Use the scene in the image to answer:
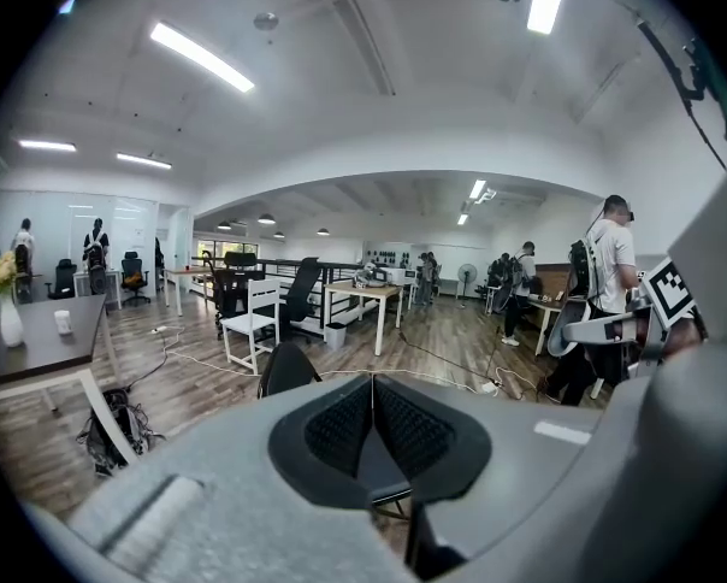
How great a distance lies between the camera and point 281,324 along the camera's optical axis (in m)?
2.180

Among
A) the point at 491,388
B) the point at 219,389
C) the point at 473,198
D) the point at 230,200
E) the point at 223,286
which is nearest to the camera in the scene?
the point at 219,389

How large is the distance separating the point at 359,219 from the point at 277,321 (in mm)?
6243

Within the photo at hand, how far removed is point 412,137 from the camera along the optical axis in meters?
1.732

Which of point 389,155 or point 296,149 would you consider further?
point 296,149

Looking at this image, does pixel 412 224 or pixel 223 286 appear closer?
pixel 223 286

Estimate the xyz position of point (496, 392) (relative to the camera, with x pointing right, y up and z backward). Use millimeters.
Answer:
(1221, -945, -1336)

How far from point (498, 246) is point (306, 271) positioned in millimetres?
6222

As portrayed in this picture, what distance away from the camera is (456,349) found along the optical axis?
2.287m

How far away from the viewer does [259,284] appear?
142.8cm

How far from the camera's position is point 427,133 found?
5.427 feet

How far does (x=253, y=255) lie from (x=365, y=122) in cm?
225.4

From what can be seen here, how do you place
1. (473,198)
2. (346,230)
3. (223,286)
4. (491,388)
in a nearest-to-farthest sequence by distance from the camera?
(491,388), (223,286), (473,198), (346,230)

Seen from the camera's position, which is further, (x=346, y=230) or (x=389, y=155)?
(x=346, y=230)

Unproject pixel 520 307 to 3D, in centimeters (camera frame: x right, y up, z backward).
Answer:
(259.6, -28.7, -244.2)

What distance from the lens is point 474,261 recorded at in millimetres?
5640

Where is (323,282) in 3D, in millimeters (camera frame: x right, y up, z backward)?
(-551, 122, -2455)

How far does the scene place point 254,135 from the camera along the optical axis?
8.786 ft

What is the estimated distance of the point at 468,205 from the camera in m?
4.004

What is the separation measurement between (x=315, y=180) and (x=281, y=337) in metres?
2.200

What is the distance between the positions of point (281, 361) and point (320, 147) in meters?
2.898

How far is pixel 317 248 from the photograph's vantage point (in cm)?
731.6

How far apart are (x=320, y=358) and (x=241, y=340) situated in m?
1.114
